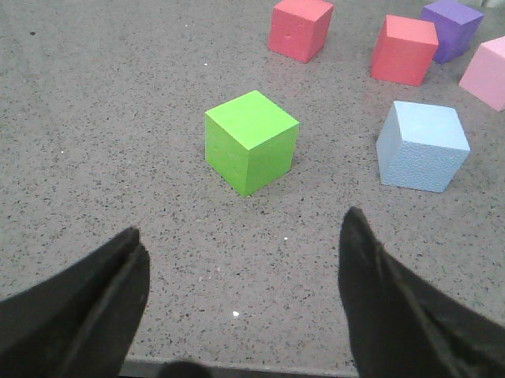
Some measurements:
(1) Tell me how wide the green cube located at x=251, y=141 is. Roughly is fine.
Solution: roughly 9 cm
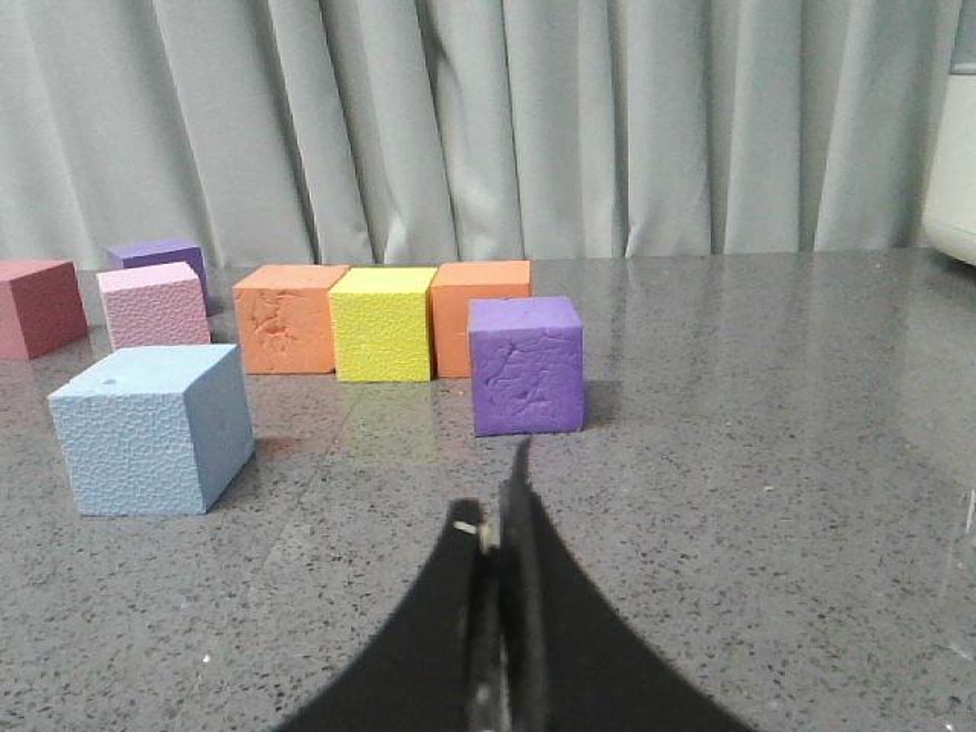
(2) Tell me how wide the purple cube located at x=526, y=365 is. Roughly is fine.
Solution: roughly 6 cm
